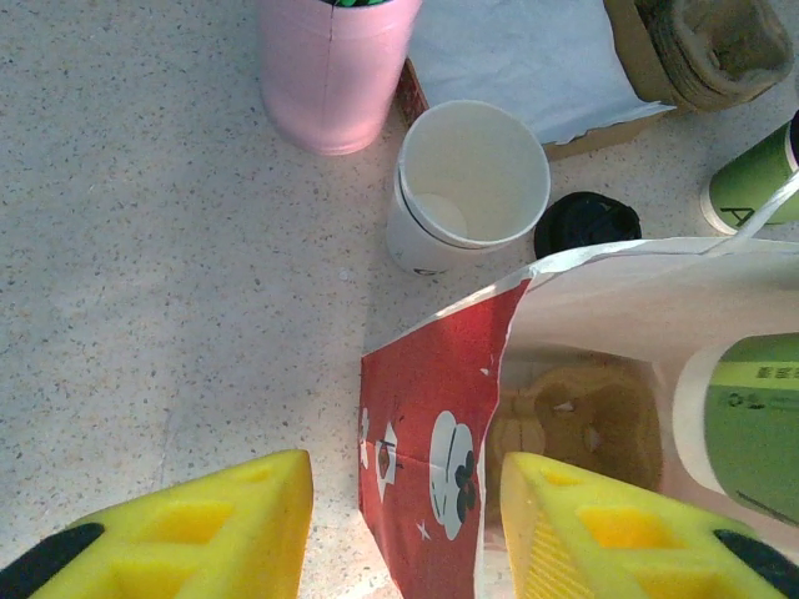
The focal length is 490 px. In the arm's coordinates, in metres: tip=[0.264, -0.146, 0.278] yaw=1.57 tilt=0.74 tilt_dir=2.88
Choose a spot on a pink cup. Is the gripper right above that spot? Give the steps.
Pink cup: at (331, 63)
Spot straight below the gripper: (322, 431)
Gap right in the image ≈ -0.012 m
Gap up in the image ≈ 0.211 m
Image right, in the arm's axes = (cos(yaw), sin(yaw)) = (cos(1.57), sin(1.57)) = (0.001, 1.000)
Image up, in the arm's axes = (-sin(yaw), cos(yaw)) = (-1.000, 0.001)
Move = gap right × image right + gap up × image up = -0.012 × (0.001, 1.000) + 0.211 × (-1.000, 0.001) = (-0.211, -0.012) m
Goal = tip + move = (0.264, -0.146) + (-0.211, -0.012) = (0.053, -0.158) m
Length of the move = √((-0.211)² + (-0.012)²) = 0.211 m
Lined up (within 0.02 m)? 0.211 ≥ 0.02, so no
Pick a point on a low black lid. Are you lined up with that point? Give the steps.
Low black lid: at (587, 226)
Spot straight below the gripper: (322, 431)
Gap right in the image ≈ 0.200 m
Gap up in the image ≈ 0.160 m
Image right, in the arm's axes = (cos(yaw), sin(yaw)) = (cos(1.57), sin(1.57)) = (0.001, 1.000)
Image up, in the arm's axes = (-sin(yaw), cos(yaw)) = (-1.000, 0.001)
Move = gap right × image right + gap up × image up = 0.200 × (0.001, 1.000) + 0.160 × (-1.000, 0.001) = (-0.160, 0.200) m
Goal = tip + move = (0.264, -0.146) + (-0.160, 0.200) = (0.104, 0.054) m
Length of the move = √((-0.160)² + 0.200²) = 0.256 m
Lined up (within 0.02 m)? 0.256 ≥ 0.02, so no
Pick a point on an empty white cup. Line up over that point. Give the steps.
Empty white cup: at (468, 181)
Spot straight below the gripper: (322, 431)
Gap right in the image ≈ 0.088 m
Gap up in the image ≈ 0.169 m
Image right, in the arm's axes = (cos(yaw), sin(yaw)) = (cos(1.57), sin(1.57)) = (0.001, 1.000)
Image up, in the arm's axes = (-sin(yaw), cos(yaw)) = (-1.000, 0.001)
Move = gap right × image right + gap up × image up = 0.088 × (0.001, 1.000) + 0.169 × (-1.000, 0.001) = (-0.169, 0.088) m
Goal = tip + move = (0.264, -0.146) + (-0.169, 0.088) = (0.095, -0.058) m
Length of the move = √((-0.169)² + 0.088²) = 0.191 m
Lined up before the move (within 0.02 m)? 0.191 ≥ 0.02, so no
